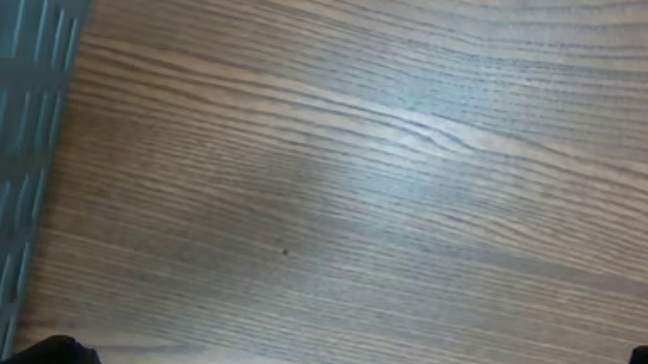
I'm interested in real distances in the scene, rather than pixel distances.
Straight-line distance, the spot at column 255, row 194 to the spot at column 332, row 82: 7.8 cm.
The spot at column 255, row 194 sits 32.3 cm from the camera.
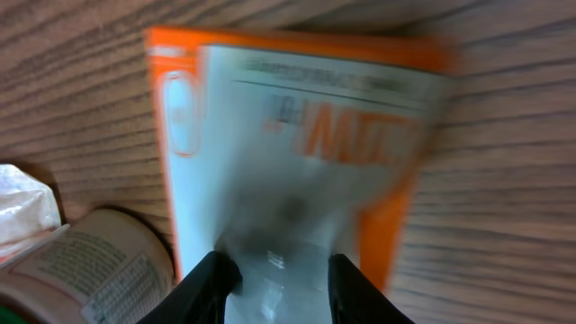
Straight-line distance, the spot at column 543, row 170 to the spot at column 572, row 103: 2.3 cm.
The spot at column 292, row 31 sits 10.2 cm from the camera.
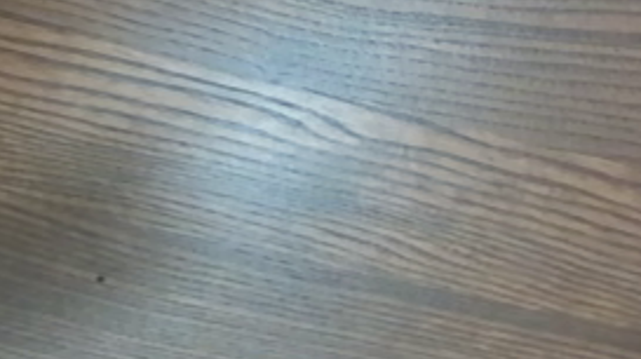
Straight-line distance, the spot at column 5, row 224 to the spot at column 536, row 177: 23.4 cm.
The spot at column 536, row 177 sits 36.2 cm from the camera.
